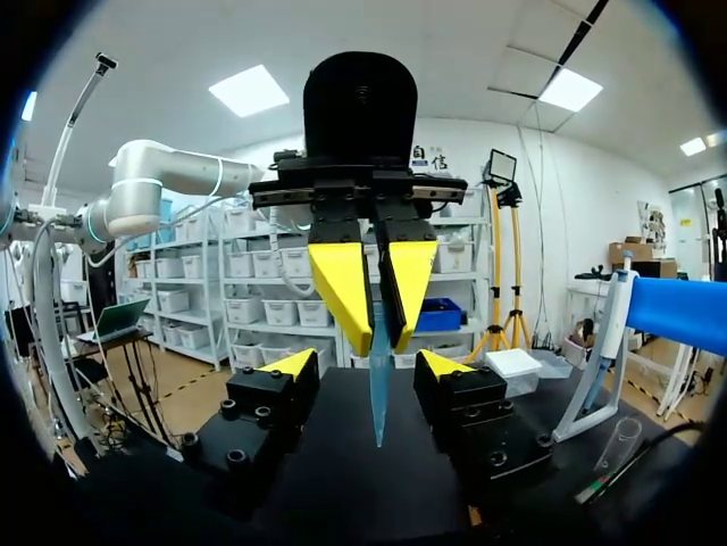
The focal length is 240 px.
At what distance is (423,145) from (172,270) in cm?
318.8

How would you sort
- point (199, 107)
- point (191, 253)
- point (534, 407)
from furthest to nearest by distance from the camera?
point (191, 253), point (199, 107), point (534, 407)

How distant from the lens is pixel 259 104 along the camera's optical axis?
1.725 meters

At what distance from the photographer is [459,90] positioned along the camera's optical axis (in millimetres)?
1671

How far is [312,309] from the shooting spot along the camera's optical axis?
189.6 cm

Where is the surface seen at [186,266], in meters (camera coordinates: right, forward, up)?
(-1.928, 2.013, -0.001)

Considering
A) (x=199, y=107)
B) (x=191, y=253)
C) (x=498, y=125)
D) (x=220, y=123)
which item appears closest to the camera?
(x=199, y=107)

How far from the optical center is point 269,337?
7.132ft

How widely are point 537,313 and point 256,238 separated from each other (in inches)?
121.43

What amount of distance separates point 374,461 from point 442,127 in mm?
2742

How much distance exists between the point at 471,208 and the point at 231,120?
255.2 centimetres

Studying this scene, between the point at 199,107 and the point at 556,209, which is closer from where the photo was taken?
the point at 199,107

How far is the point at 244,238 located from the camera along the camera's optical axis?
2.167 metres

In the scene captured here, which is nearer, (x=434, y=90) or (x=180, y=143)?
(x=434, y=90)

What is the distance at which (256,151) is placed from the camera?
2487mm

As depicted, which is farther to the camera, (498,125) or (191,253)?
(191,253)

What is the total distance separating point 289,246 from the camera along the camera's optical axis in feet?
7.622

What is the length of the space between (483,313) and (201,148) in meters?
3.825

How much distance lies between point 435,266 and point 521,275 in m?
1.117

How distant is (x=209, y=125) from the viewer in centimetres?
189.1

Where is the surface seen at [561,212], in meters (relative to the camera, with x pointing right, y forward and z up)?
(2.216, 2.035, 0.624)

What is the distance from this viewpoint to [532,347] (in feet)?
6.713

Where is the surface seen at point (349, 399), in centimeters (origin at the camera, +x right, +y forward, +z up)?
(-4.3, 47.5, -29.6)
